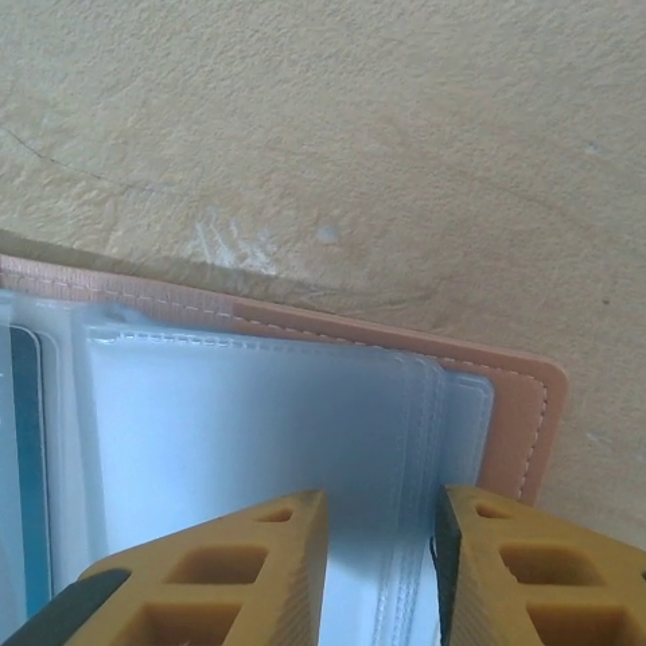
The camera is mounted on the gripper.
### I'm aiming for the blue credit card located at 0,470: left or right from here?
left

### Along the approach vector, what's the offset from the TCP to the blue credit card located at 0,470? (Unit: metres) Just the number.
0.009

